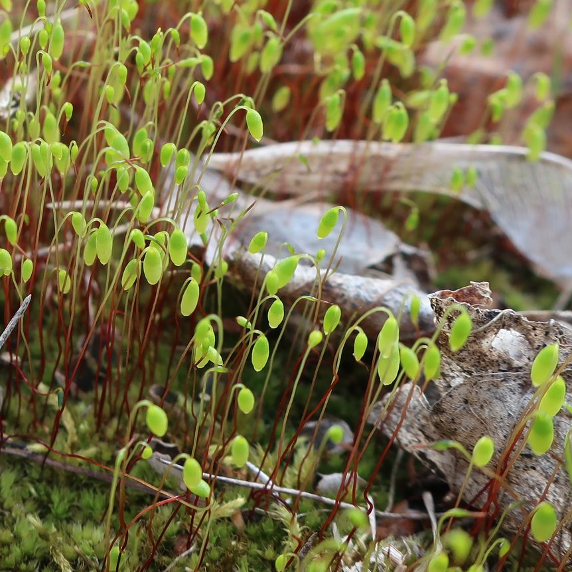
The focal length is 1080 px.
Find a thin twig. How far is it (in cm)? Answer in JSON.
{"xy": [293, 492], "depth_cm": 9.6}
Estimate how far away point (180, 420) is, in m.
0.107
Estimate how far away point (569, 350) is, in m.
0.094
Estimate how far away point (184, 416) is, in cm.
10.8
